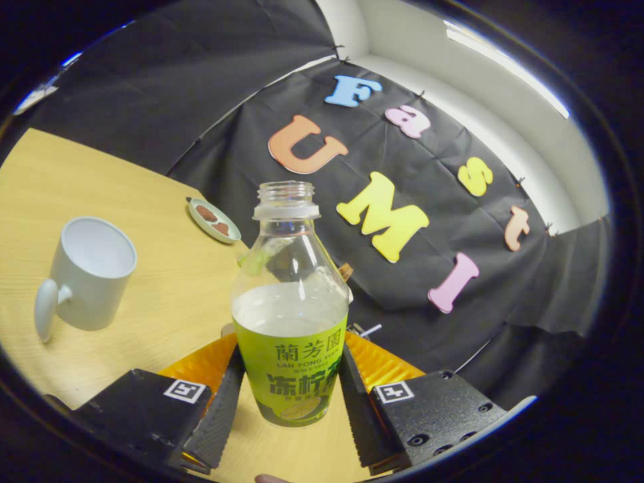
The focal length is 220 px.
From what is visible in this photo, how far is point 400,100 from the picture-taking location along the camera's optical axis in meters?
0.890

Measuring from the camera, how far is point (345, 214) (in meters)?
0.829

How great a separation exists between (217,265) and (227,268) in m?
0.034

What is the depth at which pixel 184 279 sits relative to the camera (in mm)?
341

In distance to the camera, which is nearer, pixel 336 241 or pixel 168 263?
pixel 168 263

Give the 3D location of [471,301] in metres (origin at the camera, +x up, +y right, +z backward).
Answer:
(-0.301, 0.696, -0.772)

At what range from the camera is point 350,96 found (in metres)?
0.884

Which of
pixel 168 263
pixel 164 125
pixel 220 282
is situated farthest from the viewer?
pixel 164 125

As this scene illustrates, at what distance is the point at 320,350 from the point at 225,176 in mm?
920

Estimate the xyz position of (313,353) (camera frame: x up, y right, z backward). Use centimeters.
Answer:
(-6.2, -0.2, -9.1)

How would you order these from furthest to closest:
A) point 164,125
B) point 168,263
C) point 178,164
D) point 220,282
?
point 178,164
point 164,125
point 220,282
point 168,263

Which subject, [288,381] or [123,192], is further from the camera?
[123,192]

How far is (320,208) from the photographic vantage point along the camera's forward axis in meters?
0.830

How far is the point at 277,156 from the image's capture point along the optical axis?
840 millimetres

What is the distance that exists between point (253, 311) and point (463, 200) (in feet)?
3.486

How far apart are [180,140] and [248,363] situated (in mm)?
1089

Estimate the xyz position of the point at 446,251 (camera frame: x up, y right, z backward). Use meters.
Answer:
(-0.047, 0.536, -0.813)

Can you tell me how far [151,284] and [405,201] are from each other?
88.7cm

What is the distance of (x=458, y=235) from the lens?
82.1 cm

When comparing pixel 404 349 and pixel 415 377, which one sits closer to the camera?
pixel 415 377

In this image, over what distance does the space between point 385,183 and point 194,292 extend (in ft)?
2.657

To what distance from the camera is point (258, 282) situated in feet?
0.312

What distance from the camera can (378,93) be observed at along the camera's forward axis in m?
0.890
